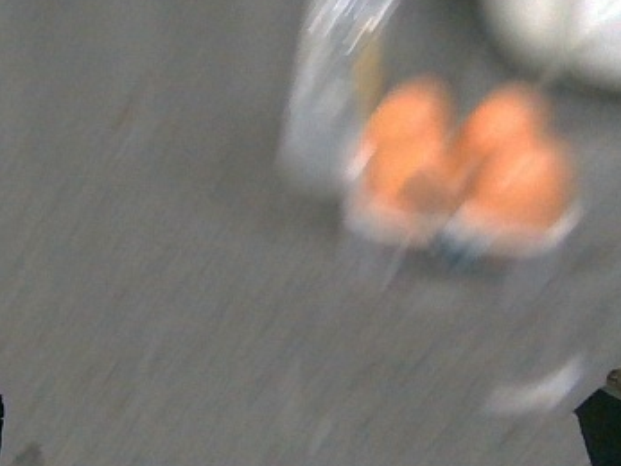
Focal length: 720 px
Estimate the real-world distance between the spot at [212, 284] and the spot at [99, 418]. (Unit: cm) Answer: about 8 cm
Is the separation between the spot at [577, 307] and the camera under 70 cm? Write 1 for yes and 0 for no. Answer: 1
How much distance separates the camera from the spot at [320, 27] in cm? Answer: about 28 cm
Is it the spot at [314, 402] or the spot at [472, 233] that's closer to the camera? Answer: the spot at [314, 402]
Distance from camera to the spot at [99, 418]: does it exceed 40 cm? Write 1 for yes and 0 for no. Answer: 0
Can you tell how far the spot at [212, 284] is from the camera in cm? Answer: about 30 cm
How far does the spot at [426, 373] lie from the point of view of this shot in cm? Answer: about 27 cm
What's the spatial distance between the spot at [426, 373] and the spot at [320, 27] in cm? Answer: about 14 cm
